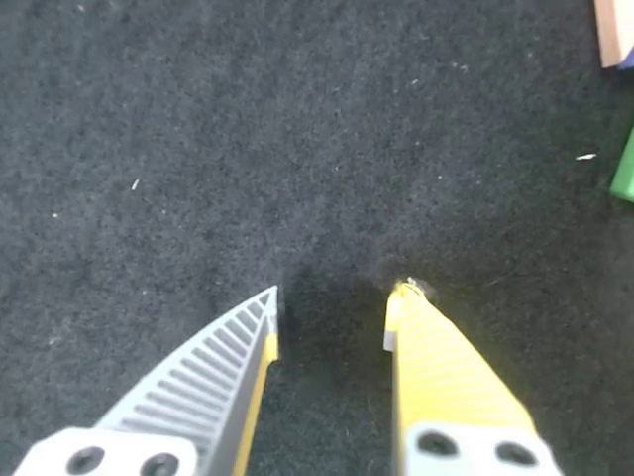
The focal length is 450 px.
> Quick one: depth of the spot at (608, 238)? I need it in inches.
5.0 inches.
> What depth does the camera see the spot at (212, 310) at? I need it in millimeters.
133 millimeters.
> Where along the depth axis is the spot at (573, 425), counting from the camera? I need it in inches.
5.4 inches.
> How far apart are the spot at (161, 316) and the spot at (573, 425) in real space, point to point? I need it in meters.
0.129 meters.
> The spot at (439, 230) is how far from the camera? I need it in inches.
5.0 inches.
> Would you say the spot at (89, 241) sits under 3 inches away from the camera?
No.
